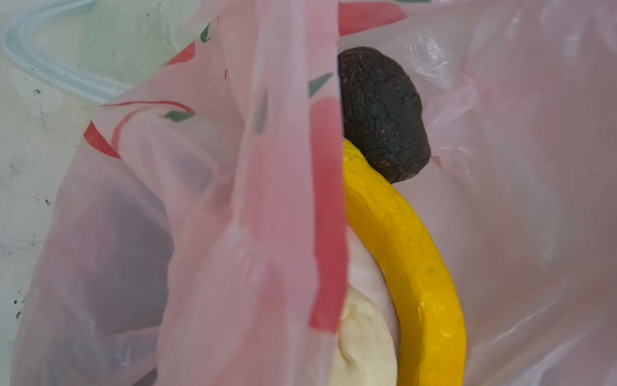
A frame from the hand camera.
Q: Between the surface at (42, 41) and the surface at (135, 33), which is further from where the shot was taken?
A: Comparing the surface at (135, 33) with the surface at (42, 41), the object at greater depth is the surface at (135, 33).
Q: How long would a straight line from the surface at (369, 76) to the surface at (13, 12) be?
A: A straight line from the surface at (369, 76) to the surface at (13, 12) would be 22.7 centimetres long.
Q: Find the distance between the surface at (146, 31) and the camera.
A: From where the picture was taken, the surface at (146, 31) is about 22.0 centimetres away.
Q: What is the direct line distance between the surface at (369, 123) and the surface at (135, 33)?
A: Taking depth into account, the surface at (369, 123) and the surface at (135, 33) are 16.6 centimetres apart.
